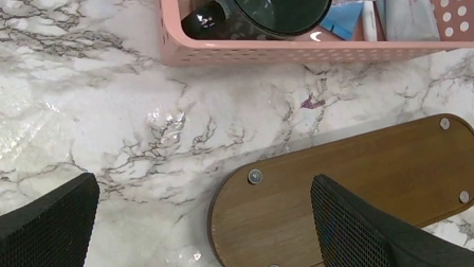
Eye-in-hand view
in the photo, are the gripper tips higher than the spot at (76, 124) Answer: No.
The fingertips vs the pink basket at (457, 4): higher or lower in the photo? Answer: In the photo, the fingertips appear lower than the pink basket at (457, 4).
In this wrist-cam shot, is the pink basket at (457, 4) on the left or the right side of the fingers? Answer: Going by the photo, right.
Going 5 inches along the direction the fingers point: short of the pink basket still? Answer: Yes.
